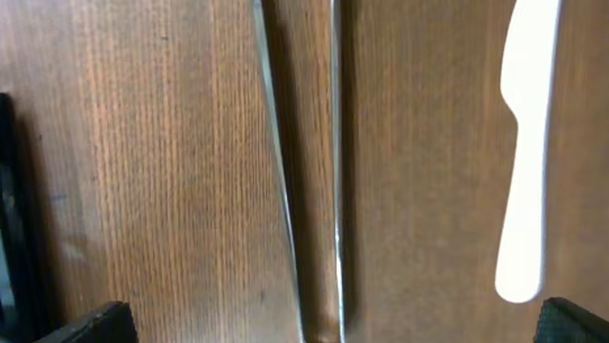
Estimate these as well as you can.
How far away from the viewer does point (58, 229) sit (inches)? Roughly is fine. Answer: 9 in
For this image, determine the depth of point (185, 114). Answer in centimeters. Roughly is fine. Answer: 20 cm
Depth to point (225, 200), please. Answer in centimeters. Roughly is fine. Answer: 21 cm
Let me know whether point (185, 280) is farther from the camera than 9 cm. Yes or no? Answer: Yes
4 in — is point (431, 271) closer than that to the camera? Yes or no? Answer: No
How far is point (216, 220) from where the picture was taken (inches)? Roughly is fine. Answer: 8 in
